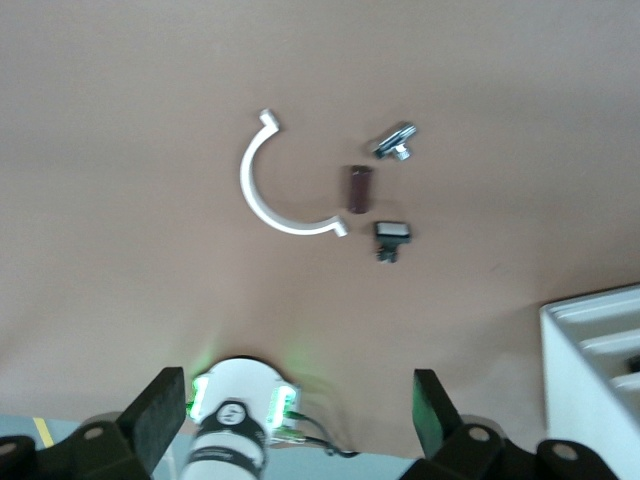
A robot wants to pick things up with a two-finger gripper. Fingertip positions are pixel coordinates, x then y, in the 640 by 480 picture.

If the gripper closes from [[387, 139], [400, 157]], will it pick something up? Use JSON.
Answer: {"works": false, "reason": "too_narrow"}

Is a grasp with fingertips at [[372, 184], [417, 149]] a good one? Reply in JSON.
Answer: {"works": false, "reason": "slips"}

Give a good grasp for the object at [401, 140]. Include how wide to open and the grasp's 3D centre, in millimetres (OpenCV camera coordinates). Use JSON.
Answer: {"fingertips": [[385, 126], [408, 165]], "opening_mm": 62, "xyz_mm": [97, -128, 508]}

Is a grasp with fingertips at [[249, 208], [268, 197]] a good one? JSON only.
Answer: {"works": true}

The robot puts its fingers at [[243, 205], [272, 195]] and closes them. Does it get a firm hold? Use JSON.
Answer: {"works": true}

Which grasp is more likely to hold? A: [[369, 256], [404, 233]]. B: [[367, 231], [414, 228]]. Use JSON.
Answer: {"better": "B", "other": "finger_hits_object"}

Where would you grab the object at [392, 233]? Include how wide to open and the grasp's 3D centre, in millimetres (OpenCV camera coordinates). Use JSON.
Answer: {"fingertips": [[362, 230], [418, 235]], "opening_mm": 82, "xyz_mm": [99, -17, 568]}

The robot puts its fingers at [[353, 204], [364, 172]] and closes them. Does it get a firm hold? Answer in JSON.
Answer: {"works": false, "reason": "too_narrow"}

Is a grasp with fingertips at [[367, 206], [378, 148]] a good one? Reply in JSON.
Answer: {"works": false, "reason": "finger_hits_object"}

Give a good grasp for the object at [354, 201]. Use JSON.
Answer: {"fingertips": [[341, 187], [376, 190]]}

